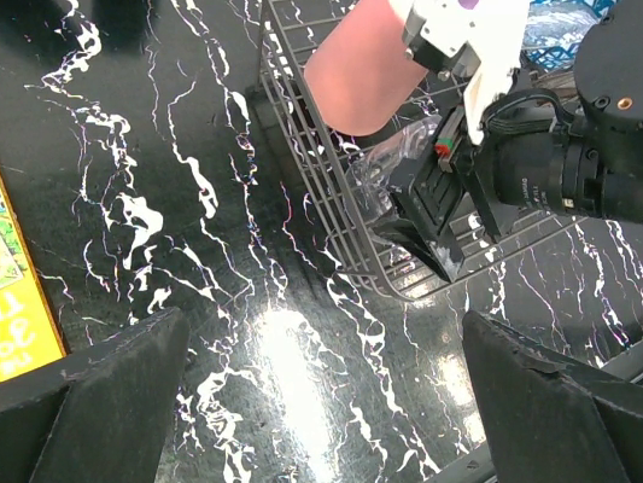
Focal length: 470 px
- d(the spot at pixel column 362, row 75, the spot at pixel column 290, row 24) (metres): 0.145
- camera depth of the spot at pixel column 138, row 454 (metres): 0.110
- the spot at pixel column 362, row 75 camera range (metres): 0.344
- the spot at pixel column 250, row 175 depth estimate (metres): 0.403
- real distance the spot at pixel column 421, row 187 to the spot at pixel column 15, row 115 (metres): 0.304
